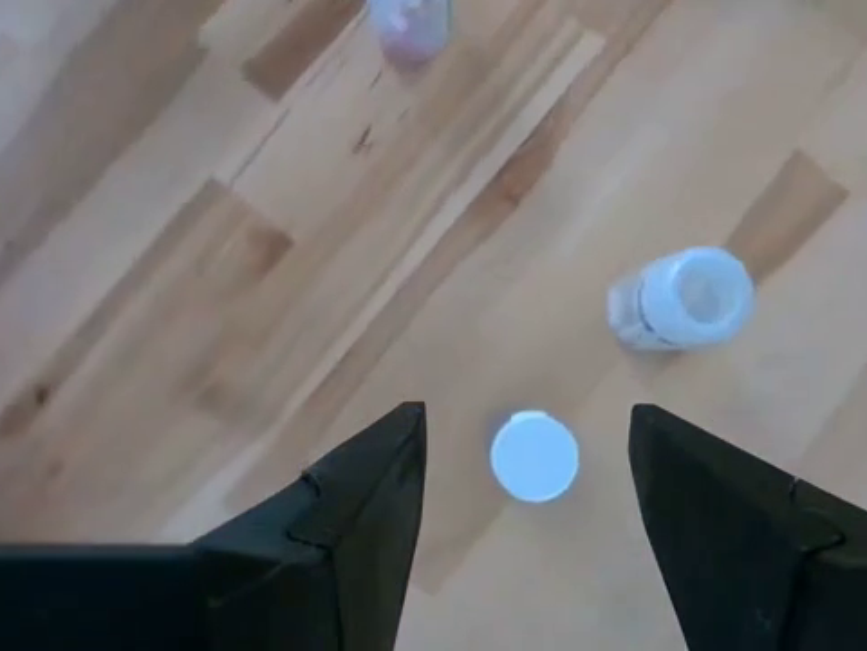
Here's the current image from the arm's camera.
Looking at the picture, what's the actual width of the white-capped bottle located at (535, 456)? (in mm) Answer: 29
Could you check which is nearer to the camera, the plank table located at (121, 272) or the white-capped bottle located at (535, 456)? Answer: white-capped bottle
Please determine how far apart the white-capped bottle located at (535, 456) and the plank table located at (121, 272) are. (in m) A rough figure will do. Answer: 0.18
